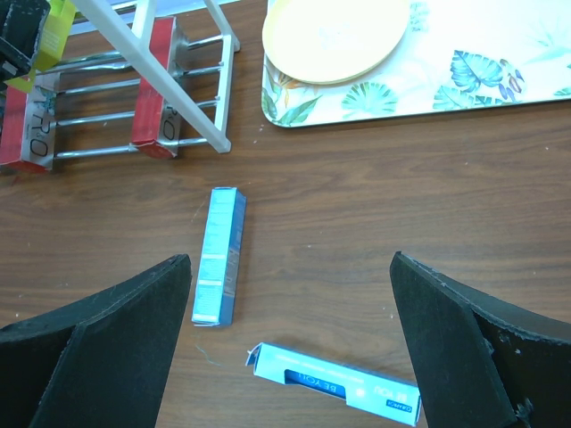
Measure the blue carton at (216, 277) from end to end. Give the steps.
Real span ≈ 16.1 cm
Endpoints: (211, 326), (227, 188)
Span in pixels = √((227 − 211)² + (326 − 188)²) = 139 px
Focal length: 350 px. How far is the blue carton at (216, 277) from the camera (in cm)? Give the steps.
Depth = focal length × real span ÷ span in pixels = 350 × 16.1 ÷ 139 = 40.5 cm
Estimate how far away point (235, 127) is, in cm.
49.7
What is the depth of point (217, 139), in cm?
45.4
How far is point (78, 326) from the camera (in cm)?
7.4
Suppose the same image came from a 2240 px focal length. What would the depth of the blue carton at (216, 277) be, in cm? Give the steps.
Depth = focal length × real span ÷ span in pixels = 2240 × 16.1 ÷ 139 = 259.5 cm
